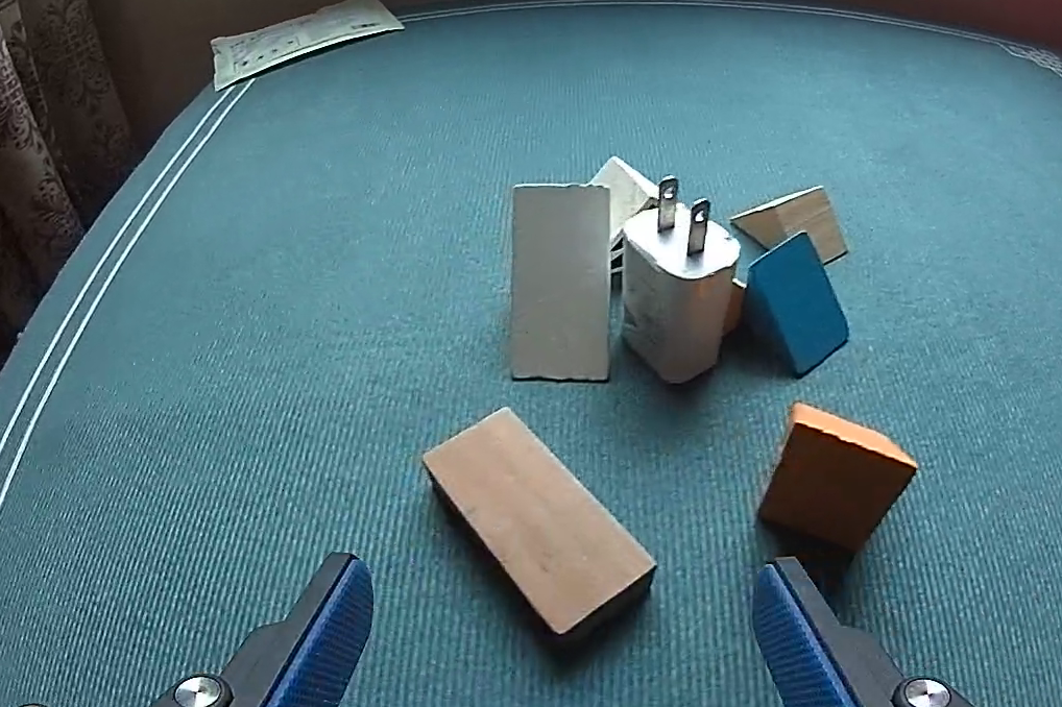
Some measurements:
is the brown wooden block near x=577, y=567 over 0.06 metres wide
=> nope
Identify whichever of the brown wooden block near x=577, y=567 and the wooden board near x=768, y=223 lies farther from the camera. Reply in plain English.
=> The wooden board lies farther out.
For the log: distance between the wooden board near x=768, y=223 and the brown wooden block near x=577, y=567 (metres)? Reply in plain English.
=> Approximately 0.150 metres.
